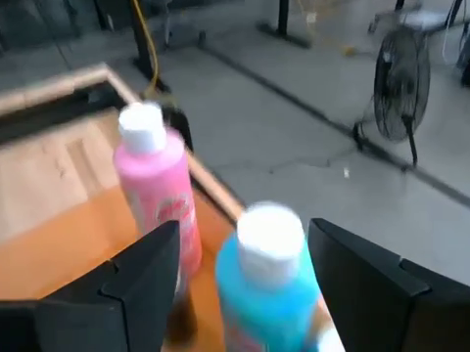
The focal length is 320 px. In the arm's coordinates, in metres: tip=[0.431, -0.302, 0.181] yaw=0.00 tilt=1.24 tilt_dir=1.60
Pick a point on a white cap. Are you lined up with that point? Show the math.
White cap: pixel (140, 121)
Spot straight below the gripper: (252, 286)
Offset right in the image ~ -0.061 m
Offset up in the image ~ 0.099 m
Image right, in the arm's axes = (cos(yaw), sin(yaw)) = (cos(0.00), sin(0.00)) = (1.000, 0.000)
Image up, in the arm's axes = (-sin(yaw), cos(yaw)) = (0.000, 1.000)
Move = offset right * image right + offset up * image up = -0.061 * (1.000, 0.000) + 0.099 * (0.000, 1.000) = (-0.061, 0.099) m
New position = tip + move = (0.431, -0.302) + (-0.061, 0.099) = (0.370, -0.203) m
Length of the move = sqrt((-0.061)**2 + 0.099**2) = 0.116 m
Lined up (within 0.02 m)? 0.116 >= 0.02, so no
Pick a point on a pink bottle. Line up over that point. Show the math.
Pink bottle: pixel (149, 155)
Spot straight below the gripper: (252, 286)
Offset right in the image ~ -0.059 m
Offset up in the image ~ 0.092 m
Image right, in the arm's axes = (cos(yaw), sin(yaw)) = (cos(0.00), sin(0.00)) = (1.000, 0.000)
Image up, in the arm's axes = (-sin(yaw), cos(yaw)) = (0.000, 1.000)
Move = offset right * image right + offset up * image up = -0.059 * (1.000, 0.000) + 0.092 * (0.000, 1.000) = (-0.059, 0.092) m
New position = tip + move = (0.431, -0.302) + (-0.059, 0.092) = (0.372, -0.210) m
Length of the move = sqrt((-0.059)**2 + 0.092**2) = 0.109 m
Already lined up (within 0.02 m)? 0.109 >= 0.02, so no
